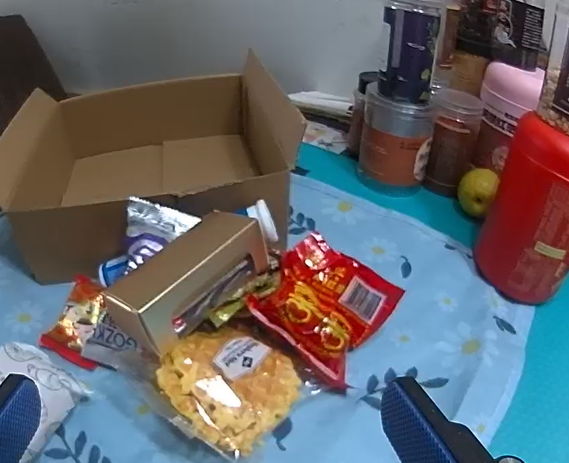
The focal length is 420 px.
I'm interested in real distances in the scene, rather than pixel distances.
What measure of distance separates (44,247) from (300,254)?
20.9 centimetres

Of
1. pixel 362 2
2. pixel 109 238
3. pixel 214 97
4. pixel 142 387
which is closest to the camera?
pixel 142 387

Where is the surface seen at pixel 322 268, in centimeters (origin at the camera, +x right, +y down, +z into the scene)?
(2.8, 2.6, 29.7)

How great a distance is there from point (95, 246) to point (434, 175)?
14.79 inches

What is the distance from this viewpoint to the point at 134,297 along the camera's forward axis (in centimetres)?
21.5

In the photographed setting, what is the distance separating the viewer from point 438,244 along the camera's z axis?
391 millimetres

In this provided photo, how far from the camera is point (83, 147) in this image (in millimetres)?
487

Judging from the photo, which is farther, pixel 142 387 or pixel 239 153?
pixel 239 153

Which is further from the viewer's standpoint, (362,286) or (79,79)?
(79,79)

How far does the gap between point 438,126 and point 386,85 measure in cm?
8.3

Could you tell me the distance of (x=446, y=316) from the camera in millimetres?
324

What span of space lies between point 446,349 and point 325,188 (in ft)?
0.731

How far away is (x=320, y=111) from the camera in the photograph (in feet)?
1.981

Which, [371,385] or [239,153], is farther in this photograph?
[239,153]

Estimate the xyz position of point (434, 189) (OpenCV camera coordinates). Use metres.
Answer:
(0.182, -0.051, 0.477)

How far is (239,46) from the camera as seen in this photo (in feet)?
2.301

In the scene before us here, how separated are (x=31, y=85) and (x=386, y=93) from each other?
82.3cm

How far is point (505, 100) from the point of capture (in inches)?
15.37

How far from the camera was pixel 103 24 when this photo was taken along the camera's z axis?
2.746ft

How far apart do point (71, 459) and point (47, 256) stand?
0.579 feet

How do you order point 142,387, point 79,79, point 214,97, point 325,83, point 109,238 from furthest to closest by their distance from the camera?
point 79,79, point 325,83, point 214,97, point 109,238, point 142,387

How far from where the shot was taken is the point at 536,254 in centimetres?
30.3

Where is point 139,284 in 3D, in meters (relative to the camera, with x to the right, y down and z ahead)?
(-0.083, 0.030, 0.226)
